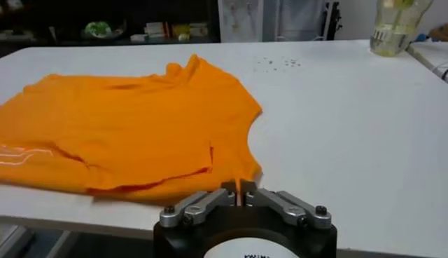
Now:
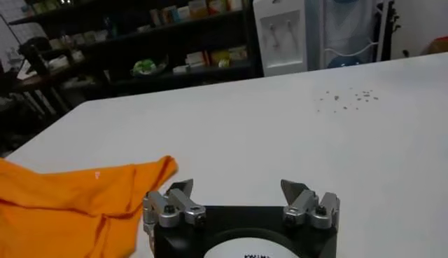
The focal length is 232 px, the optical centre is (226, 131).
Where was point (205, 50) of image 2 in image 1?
[166, 22]
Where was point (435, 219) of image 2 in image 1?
[313, 135]
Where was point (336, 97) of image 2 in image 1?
[270, 62]
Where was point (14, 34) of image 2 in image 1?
out of view
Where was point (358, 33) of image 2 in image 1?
[308, 27]
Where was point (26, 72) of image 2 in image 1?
out of view
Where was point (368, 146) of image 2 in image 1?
[284, 94]
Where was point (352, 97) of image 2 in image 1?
[282, 63]
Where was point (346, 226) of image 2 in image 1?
[255, 139]
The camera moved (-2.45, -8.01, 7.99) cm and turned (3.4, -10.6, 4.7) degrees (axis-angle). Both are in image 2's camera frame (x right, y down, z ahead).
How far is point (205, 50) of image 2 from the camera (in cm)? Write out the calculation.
Same point in image 1: (166, 22)
Lens distortion: small
Corrected for the turn = (166, 22) rotated by (-3.4, 10.6, -4.7) degrees = (203, 45)
Disparity in y = 45 − 50 = -5 px, too small to triangulate
Depth ≈ 191.9 cm
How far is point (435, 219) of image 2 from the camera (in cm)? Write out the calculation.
Same point in image 1: (313, 135)
Lens distortion: small
Corrected for the turn = (313, 135) rotated by (-3.4, 10.6, -4.7) degrees = (367, 140)
Disparity in y = 140 − 219 = -79 px
Pixels from centre = 140 − 131 = 9 px
Depth = (focal length × move down − pixels from centre × move ahead) ÷ disparity = (232 × (-8.01) − 9 × 7.99) ÷ (-79) = (-1858.32 − 71.91) ÷ (-79) = -1930.23 ÷ (-79) = 24.4 cm
